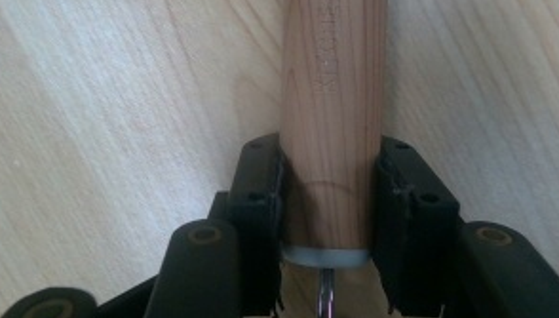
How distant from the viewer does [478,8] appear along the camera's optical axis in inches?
4.27

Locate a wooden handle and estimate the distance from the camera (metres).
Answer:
[335, 67], 0.083 metres

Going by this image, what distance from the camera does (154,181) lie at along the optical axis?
0.11 meters

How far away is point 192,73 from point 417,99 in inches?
2.38

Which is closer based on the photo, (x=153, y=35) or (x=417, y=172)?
(x=417, y=172)

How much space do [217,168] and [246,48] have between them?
0.108 feet

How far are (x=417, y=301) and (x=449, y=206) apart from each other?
0.02 m

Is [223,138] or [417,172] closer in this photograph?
[417,172]

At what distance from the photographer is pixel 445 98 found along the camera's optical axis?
11.0 cm

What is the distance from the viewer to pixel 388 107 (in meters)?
0.11

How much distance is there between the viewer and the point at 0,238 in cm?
11.3

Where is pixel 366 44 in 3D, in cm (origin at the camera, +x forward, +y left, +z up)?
(8.3, -1.7, 2.3)

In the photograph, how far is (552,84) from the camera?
110mm

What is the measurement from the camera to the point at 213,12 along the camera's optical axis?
4.27 inches

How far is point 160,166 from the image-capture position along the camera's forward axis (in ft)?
0.37

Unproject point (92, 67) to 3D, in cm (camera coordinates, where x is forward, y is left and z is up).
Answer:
(10.9, 5.0, 2.4)

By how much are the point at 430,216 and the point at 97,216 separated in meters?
0.09
